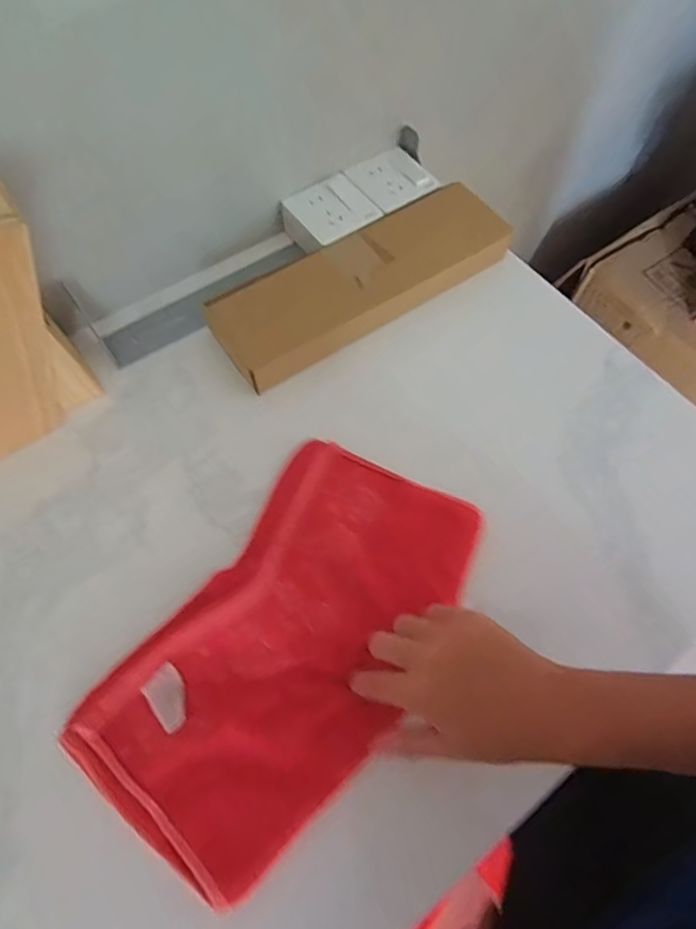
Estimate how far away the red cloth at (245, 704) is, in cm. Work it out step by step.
Endpoints: (434, 489), (136, 831)
Real size ~ 35.9 cm
Size in the image = sqrt((434 - 136)**2 + (831 - 489)**2) = 454 px
Focal length ~ 510 px
Distance from the camera = focal length * real size / size in the image = 510 * 35.9 / 454 = 40.3 cm
